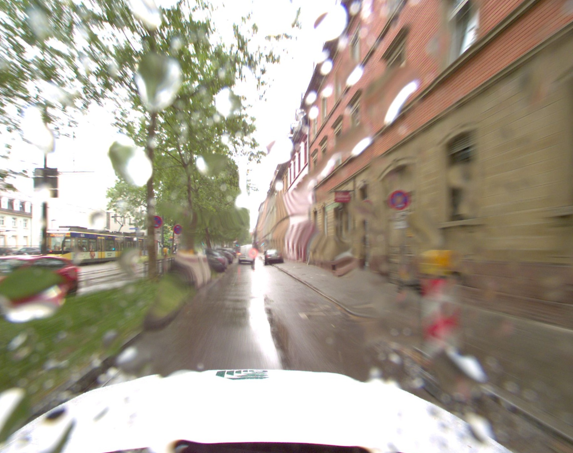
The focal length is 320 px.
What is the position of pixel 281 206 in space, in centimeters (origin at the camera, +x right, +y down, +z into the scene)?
(-112, -259, 4414)

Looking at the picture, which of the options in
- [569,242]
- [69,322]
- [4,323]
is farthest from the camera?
[569,242]

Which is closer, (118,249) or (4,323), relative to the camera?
(4,323)

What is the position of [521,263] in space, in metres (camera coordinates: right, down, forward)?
(4.11, 0.69, 6.41)

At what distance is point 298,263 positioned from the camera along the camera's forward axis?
2648cm

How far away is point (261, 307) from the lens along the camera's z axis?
8.32 metres

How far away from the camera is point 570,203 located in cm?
577

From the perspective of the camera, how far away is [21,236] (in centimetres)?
6463

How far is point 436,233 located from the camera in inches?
356

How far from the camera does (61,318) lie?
15.1 ft

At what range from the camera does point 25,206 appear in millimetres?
66420

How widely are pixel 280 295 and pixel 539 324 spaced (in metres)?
6.28

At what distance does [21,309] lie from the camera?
17.5 ft

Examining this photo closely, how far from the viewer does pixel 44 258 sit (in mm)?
7392

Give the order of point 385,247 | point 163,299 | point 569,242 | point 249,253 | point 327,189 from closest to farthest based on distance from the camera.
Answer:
point 569,242 → point 163,299 → point 385,247 → point 327,189 → point 249,253

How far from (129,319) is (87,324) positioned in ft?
2.51

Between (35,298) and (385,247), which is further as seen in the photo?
(385,247)

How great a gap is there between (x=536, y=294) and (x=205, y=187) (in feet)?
76.9

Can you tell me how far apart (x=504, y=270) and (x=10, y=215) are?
277 ft

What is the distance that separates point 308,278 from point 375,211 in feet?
13.7

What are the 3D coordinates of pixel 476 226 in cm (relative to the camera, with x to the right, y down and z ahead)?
(399, 3, 760)

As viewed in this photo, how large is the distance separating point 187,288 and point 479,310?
8.21 m

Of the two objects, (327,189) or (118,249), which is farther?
(118,249)
